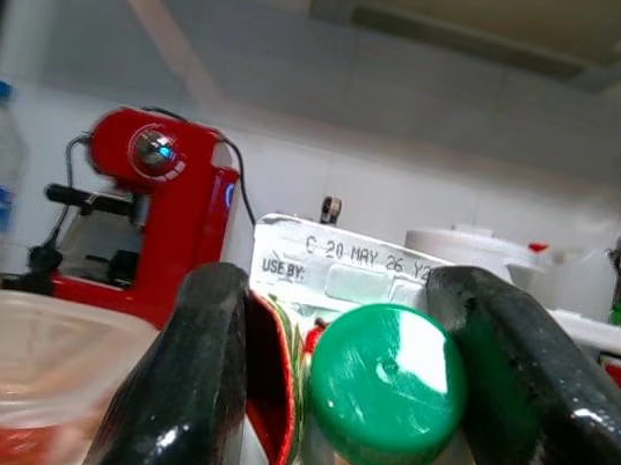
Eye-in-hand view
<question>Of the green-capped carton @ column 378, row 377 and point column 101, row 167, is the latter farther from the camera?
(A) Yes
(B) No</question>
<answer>(A)</answer>
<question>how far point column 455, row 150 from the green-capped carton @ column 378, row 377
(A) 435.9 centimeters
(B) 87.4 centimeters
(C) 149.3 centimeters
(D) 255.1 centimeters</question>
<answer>(B)</answer>
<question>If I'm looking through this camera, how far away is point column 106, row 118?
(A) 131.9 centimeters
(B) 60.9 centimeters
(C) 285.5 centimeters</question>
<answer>(B)</answer>
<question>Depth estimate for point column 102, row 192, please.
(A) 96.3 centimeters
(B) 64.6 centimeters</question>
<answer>(B)</answer>
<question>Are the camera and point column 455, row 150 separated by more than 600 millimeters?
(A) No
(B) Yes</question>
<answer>(B)</answer>
